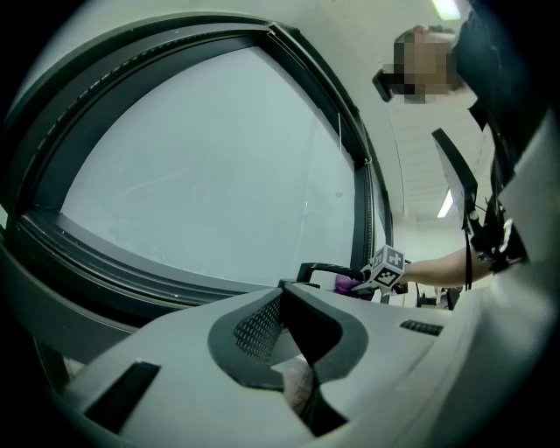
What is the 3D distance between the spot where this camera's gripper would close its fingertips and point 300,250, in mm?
207

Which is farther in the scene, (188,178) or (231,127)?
(231,127)

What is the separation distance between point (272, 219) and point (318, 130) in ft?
1.415

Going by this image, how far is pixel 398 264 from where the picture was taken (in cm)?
25.1

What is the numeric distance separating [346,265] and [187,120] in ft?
2.187

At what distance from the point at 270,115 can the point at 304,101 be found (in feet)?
0.859

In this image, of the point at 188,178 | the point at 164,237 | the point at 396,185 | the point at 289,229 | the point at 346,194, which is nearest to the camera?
the point at 164,237

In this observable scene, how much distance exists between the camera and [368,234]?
0.554 m

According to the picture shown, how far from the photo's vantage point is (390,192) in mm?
1732

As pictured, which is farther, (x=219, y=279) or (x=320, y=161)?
(x=320, y=161)

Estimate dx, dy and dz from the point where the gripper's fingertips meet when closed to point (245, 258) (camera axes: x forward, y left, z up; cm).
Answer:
(10.5, 6.8, -0.5)

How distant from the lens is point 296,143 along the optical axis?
1.100 ft

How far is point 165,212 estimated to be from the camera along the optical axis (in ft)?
0.454

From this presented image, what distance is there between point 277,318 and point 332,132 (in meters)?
0.727

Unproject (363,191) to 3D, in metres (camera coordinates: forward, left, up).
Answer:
(0.634, -0.443, 0.177)

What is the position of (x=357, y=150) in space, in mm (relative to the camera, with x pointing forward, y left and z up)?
(639, -437, 425)

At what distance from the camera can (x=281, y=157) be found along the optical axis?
0.955ft

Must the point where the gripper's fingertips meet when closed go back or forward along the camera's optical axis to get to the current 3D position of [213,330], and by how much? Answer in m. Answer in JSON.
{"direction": "back", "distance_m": 0.061}

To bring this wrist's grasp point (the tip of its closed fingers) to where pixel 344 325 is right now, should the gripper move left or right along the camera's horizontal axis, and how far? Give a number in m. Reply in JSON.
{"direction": "right", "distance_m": 0.023}

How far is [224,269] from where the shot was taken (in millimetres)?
188

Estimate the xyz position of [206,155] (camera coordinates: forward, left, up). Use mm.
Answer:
(176, 117, 107)

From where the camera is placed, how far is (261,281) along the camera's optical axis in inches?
9.14

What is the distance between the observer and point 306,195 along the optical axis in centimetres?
34.6

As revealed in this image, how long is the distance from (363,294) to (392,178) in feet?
6.562

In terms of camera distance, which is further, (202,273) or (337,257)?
(337,257)

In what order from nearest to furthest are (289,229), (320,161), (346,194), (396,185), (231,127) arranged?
(231,127) < (289,229) < (320,161) < (346,194) < (396,185)

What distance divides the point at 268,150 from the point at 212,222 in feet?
0.629
